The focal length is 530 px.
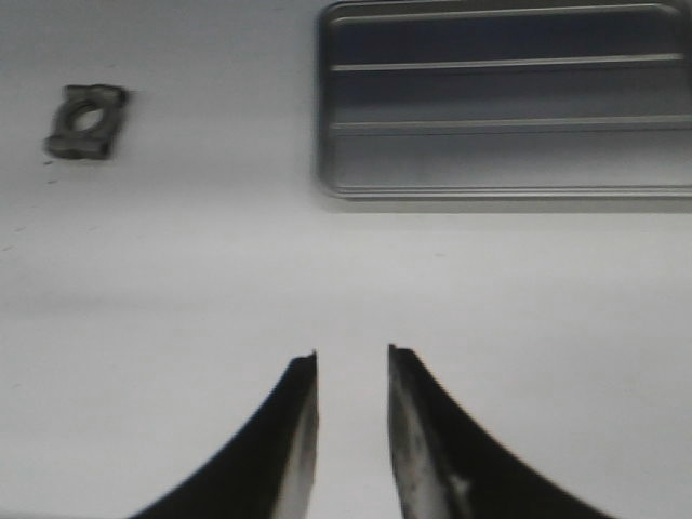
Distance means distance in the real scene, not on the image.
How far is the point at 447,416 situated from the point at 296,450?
0.025 metres

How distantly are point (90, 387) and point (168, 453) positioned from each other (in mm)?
59

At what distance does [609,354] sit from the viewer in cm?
27.4

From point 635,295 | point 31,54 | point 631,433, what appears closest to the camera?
point 631,433

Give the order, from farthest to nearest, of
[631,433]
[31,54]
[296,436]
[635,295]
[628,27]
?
[31,54], [628,27], [635,295], [631,433], [296,436]

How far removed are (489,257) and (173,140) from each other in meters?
0.211

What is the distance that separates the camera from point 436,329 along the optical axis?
0.942ft

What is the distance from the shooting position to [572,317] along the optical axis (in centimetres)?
28.3

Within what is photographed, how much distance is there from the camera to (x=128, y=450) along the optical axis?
280 mm

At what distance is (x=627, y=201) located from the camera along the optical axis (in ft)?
0.993

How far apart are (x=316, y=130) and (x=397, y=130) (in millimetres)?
51

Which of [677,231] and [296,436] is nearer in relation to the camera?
[296,436]

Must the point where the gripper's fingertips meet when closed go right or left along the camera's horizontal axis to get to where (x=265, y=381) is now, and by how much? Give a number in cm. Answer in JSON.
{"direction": "left", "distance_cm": 4.4}

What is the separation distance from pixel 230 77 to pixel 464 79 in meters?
0.154

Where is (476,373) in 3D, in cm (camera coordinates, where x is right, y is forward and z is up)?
(6.9, 27.7, -6.6)

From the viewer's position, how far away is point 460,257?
30.0cm

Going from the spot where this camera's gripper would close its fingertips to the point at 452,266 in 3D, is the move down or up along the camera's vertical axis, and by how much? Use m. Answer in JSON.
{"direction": "up", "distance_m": 0.021}

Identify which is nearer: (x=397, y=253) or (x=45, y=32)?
(x=397, y=253)

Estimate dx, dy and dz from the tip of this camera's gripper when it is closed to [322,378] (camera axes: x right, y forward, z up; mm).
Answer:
(-14, 167, -38)

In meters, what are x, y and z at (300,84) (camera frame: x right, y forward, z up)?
(-0.028, 0.353, 0.107)

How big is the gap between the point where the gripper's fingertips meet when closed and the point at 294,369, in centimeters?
1.8

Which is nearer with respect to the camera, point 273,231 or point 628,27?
point 273,231

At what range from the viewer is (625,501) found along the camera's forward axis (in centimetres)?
25.0

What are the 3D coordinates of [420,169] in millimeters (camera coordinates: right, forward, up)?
(46, 320, 47)

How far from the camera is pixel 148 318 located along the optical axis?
0.305 m

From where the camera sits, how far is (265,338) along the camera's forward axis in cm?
29.4

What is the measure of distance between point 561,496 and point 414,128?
286 mm
